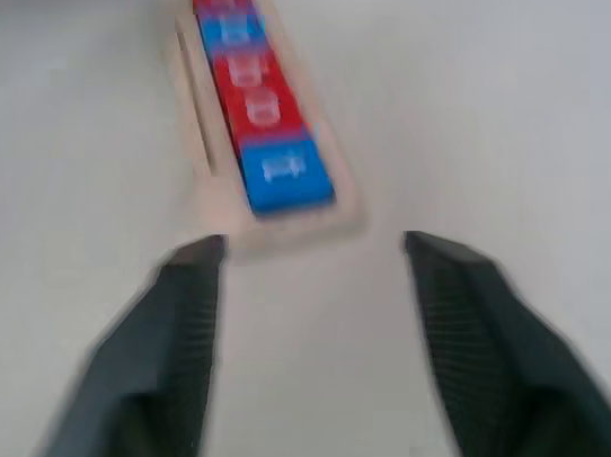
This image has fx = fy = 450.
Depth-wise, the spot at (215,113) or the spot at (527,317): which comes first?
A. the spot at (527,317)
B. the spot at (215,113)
A.
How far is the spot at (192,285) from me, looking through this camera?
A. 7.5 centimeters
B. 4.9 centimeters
A.
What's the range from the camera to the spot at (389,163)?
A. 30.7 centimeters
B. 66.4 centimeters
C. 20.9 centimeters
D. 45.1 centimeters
C.
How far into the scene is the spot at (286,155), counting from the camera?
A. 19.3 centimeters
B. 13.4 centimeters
A.
